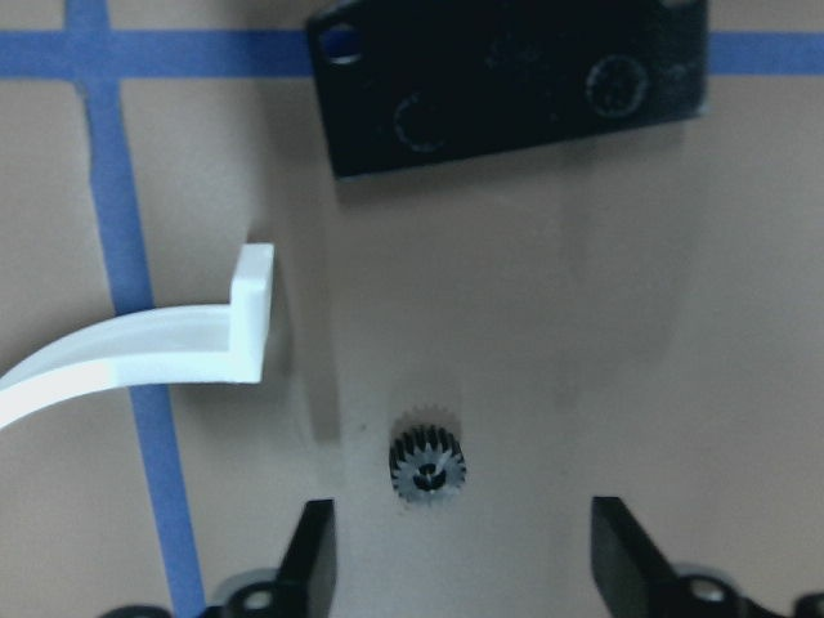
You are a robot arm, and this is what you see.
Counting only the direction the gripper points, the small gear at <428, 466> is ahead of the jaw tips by 1.2 cm.
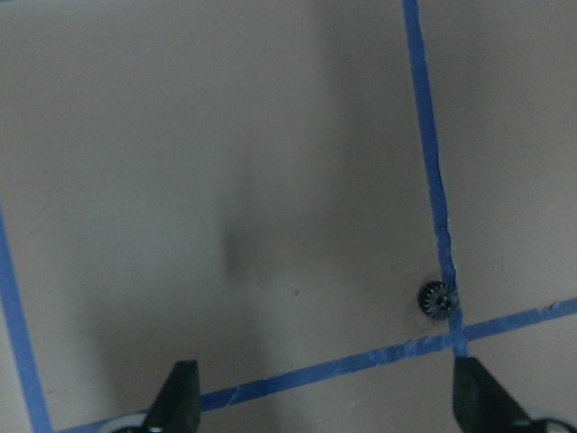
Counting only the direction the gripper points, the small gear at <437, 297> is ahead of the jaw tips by 7.8 cm.
